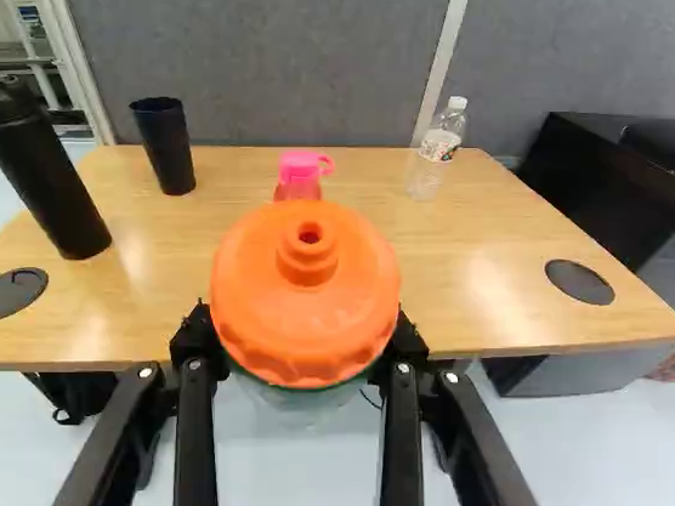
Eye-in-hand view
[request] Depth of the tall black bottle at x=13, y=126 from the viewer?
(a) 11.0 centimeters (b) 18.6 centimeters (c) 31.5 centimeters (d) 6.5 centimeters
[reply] (c) 31.5 centimeters
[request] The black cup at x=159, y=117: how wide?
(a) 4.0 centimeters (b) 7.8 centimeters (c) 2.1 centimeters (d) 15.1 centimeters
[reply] (b) 7.8 centimeters
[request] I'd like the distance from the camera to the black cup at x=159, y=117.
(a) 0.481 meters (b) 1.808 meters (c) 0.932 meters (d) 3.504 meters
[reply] (a) 0.481 meters
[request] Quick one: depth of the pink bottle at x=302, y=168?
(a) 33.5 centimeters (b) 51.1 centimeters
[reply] (a) 33.5 centimeters
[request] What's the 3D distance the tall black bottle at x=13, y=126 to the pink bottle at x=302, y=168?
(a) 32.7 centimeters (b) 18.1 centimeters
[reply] (a) 32.7 centimeters
